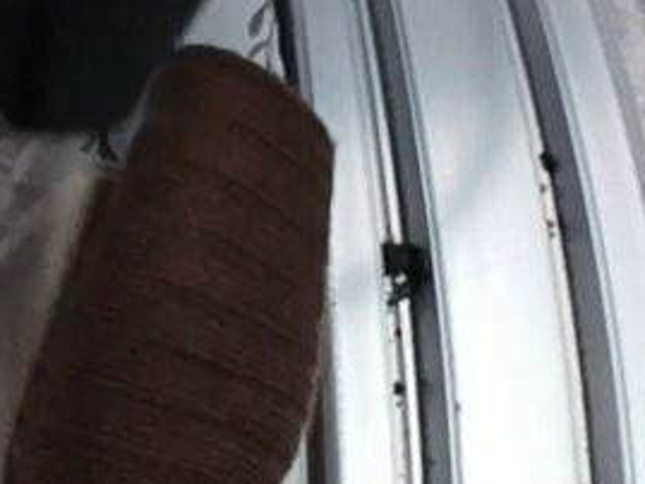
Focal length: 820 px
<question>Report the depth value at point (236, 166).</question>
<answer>Point (236, 166) sits about 0.091 meters away.</answer>
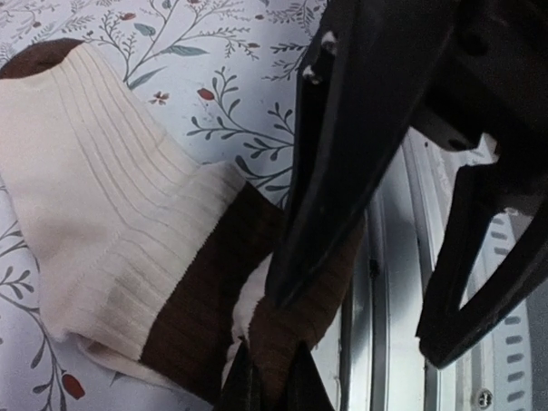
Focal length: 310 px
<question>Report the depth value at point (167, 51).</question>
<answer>Point (167, 51) sits about 0.171 meters away.</answer>
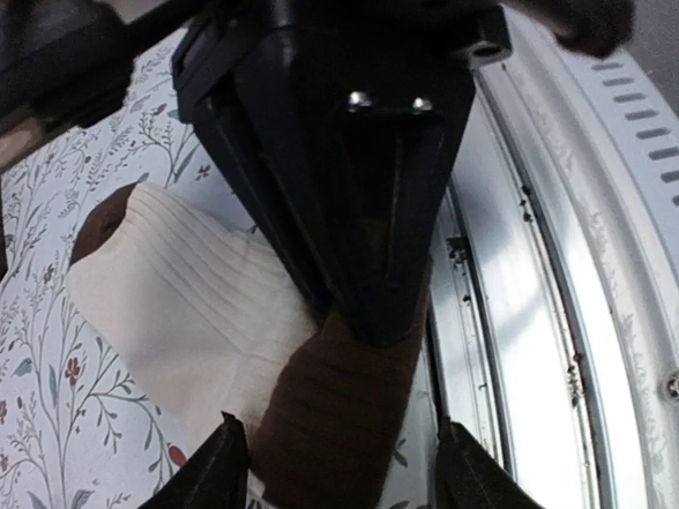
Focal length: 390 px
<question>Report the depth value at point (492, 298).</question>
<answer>Point (492, 298) sits about 0.123 meters away.</answer>
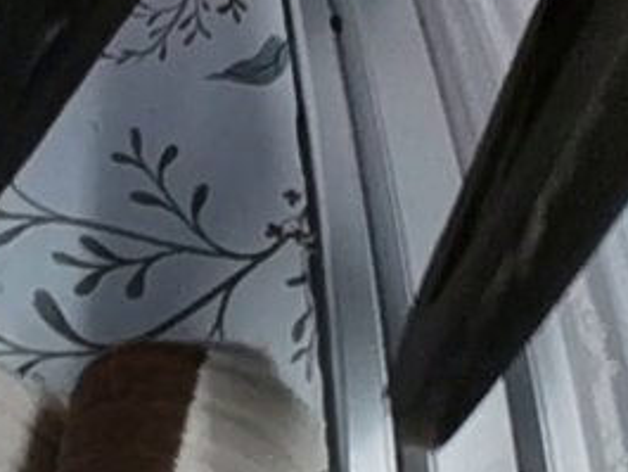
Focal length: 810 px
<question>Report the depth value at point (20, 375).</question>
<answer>Point (20, 375) sits about 0.115 meters away.</answer>
